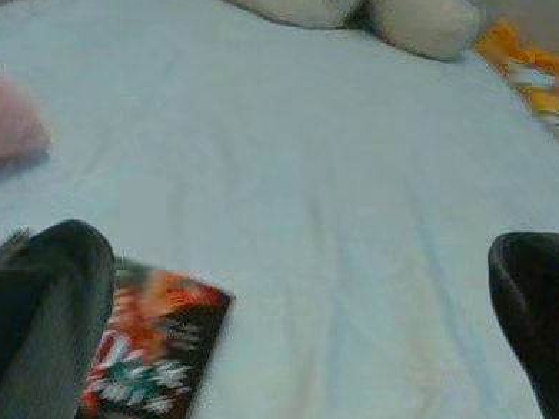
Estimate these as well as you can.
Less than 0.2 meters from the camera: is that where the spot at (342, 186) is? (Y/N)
N
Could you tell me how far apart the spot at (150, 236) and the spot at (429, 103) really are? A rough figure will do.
Going straight from the spot at (150, 236) to the spot at (429, 103) covers 0.58 meters.
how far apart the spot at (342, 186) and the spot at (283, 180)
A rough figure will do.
The vector from the spot at (342, 186) to the spot at (283, 180) has a length of 0.06 meters.
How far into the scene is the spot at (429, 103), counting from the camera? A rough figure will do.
The distance between the lens and the spot at (429, 103) is 0.86 meters.
